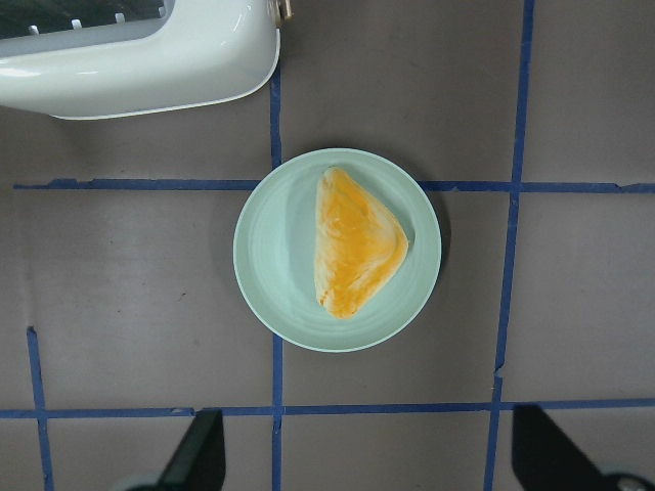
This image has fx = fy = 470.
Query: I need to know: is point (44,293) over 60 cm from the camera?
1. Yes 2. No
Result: 2. No
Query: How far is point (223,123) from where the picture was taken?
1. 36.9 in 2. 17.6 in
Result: 2. 17.6 in
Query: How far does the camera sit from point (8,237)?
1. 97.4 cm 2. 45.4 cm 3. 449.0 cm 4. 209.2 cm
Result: 2. 45.4 cm
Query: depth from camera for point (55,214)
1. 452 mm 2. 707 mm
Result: 1. 452 mm
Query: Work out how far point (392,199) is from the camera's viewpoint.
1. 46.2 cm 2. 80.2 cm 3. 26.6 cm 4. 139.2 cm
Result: 1. 46.2 cm
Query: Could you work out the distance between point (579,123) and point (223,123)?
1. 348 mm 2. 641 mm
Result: 1. 348 mm
